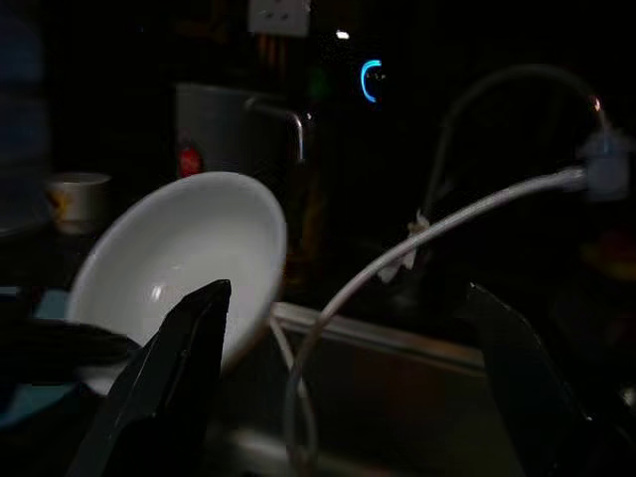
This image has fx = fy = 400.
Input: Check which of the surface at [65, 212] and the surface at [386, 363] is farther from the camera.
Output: surface at [65, 212]
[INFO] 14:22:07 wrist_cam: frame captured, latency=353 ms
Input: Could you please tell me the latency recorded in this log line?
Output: 353 ms
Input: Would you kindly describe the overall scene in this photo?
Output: This is a very dark view of what looks like a kitchen sink area, with a tilted bowl near dark gripper fingers. A pale tube curves across the view, and a metal spout and a mug can be seen behind. A small blue light glows in the dim background.
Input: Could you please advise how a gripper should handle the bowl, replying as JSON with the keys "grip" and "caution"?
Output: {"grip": "Pinch the rim gently but firmly between the two fingers", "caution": "Move slowly and avoid knocking it against nearby objects, as it may be breakable"}
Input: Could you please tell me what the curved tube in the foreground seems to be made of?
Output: It seems to be made of a flexible, translucent plastic or rubber.
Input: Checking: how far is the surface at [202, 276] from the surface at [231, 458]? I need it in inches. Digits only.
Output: 14
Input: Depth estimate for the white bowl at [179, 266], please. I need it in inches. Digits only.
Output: 10
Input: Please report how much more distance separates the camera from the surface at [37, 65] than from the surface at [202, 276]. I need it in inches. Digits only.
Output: 10
